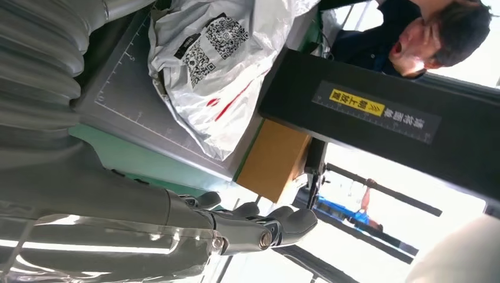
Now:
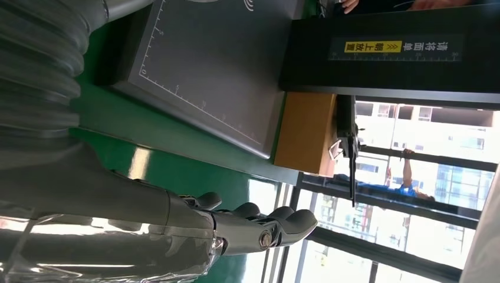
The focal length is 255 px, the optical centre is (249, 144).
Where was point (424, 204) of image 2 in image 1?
[372, 232]
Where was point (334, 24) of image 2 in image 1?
[327, 67]
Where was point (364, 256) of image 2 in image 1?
[306, 267]
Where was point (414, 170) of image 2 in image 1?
[372, 199]
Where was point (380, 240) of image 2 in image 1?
[325, 256]
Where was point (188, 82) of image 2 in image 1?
[155, 110]
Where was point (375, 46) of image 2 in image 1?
[359, 102]
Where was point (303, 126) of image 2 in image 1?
[273, 153]
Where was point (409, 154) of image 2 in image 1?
[372, 183]
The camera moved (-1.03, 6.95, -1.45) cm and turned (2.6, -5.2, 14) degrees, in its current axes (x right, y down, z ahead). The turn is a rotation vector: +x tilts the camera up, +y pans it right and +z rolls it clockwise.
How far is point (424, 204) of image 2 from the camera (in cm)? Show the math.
In image 1: (372, 232)
Lens distortion: small
With the camera's turn undone = (372, 232) rotated by (-2.6, 5.2, -14) degrees = (425, 212)
Parallax in y = 212 - 204 = 8 px, too small to triangulate
Estimated depth ~ 238.9 cm
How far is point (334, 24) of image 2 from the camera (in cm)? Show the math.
In image 1: (327, 67)
Lens distortion: small
With the camera's turn undone = (327, 67) rotated by (-2.6, 5.2, -14) degrees = (331, 58)
Parallax in y = 58 - 24 = 34 px
Pixels from centre = 58 - 144 = -86 px
Depth = (focal length * move down - pixels from centre * move ahead) / parallax = (255 * 6.95 - (-86) * (-1.45)) / 34 = (1772.25 - 124.7) / 34 = 1647.55 / 34 = 48.5 cm
